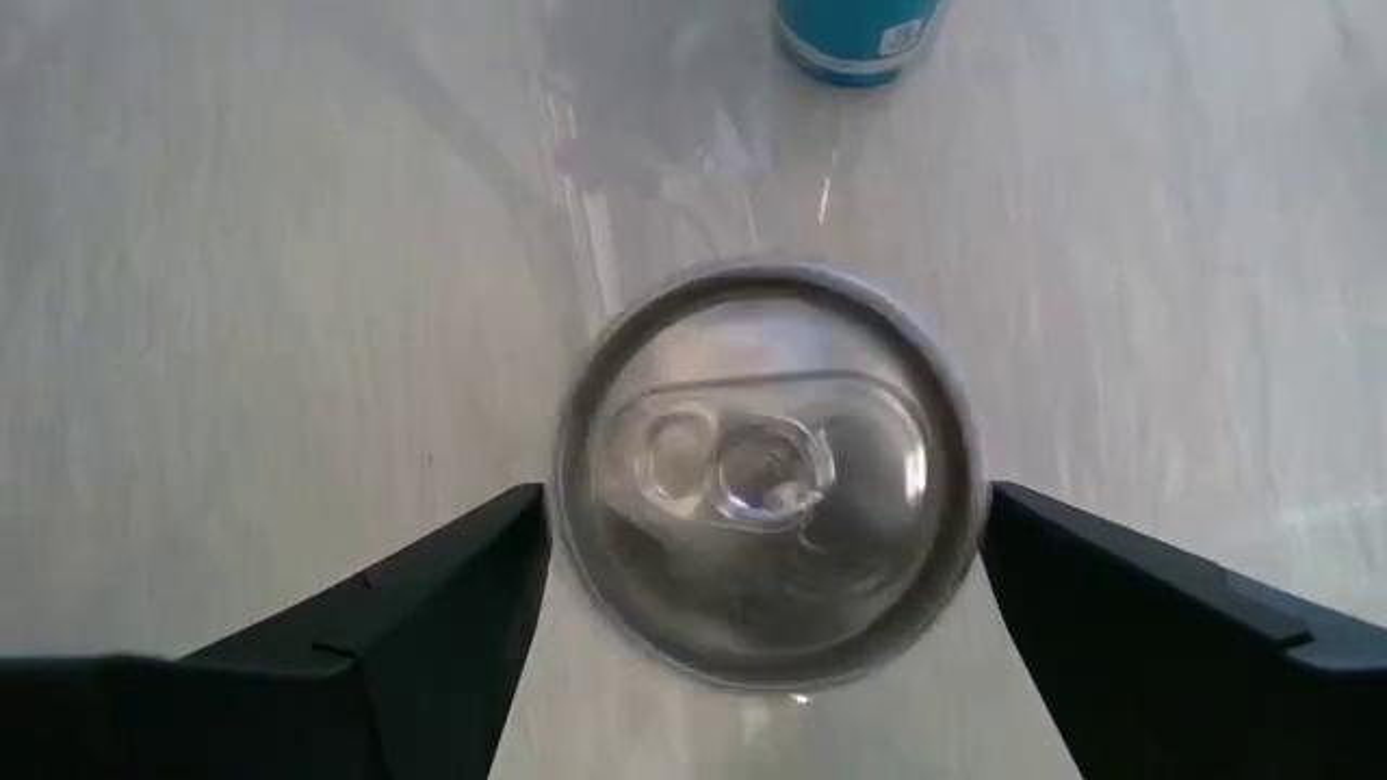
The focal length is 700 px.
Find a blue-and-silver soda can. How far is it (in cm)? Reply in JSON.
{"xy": [850, 40], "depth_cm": 19.2}
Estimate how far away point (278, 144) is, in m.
0.23
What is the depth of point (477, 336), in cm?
22.2
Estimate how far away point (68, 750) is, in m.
0.04
